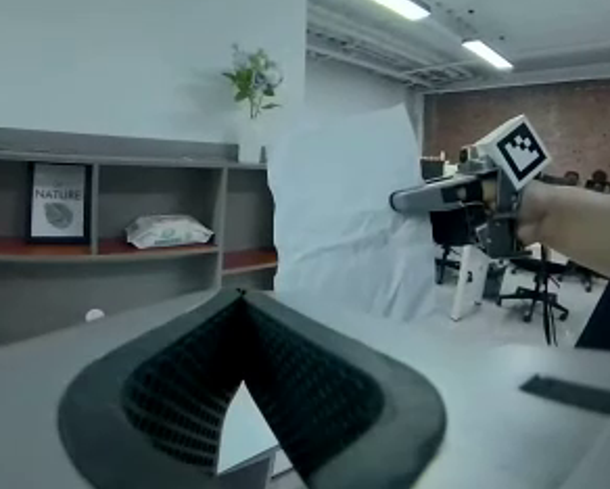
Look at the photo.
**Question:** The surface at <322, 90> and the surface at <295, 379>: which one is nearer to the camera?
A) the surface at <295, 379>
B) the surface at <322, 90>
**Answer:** A

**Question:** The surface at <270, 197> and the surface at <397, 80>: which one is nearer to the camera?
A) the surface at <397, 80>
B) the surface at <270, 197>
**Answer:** B

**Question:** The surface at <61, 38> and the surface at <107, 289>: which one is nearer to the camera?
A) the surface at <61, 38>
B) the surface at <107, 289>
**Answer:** A

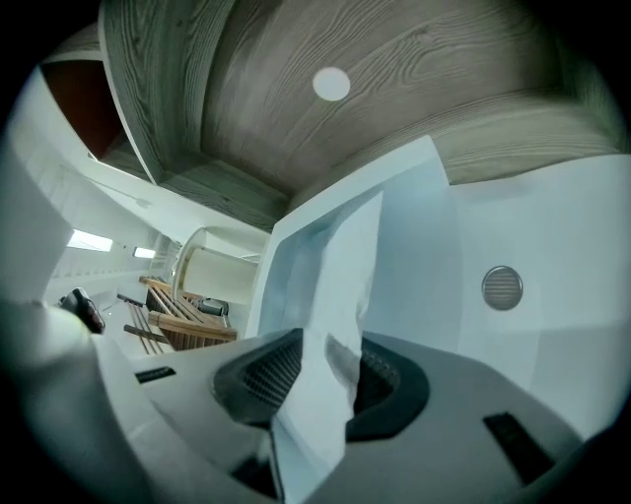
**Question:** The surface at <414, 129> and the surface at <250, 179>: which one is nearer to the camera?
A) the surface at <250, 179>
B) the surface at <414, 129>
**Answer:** B

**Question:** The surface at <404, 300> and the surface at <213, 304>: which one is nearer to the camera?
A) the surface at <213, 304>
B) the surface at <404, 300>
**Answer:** B

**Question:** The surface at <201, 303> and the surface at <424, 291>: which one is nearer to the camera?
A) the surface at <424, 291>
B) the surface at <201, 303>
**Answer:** A

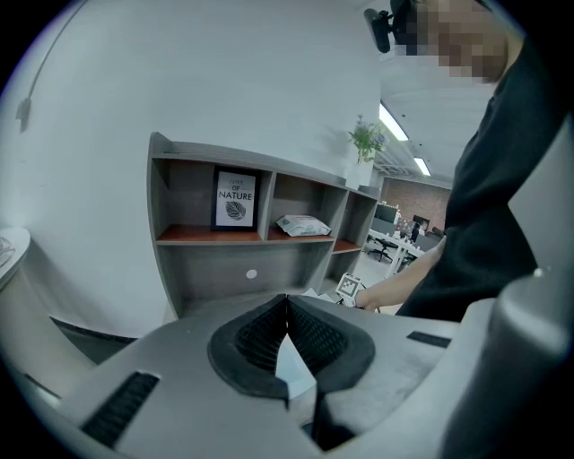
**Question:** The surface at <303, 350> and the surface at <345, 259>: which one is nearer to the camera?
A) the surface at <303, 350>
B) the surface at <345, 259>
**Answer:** A

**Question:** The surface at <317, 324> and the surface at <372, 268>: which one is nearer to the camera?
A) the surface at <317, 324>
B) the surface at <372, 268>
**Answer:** A

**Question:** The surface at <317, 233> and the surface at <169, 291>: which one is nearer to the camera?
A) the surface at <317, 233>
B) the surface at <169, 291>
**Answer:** B

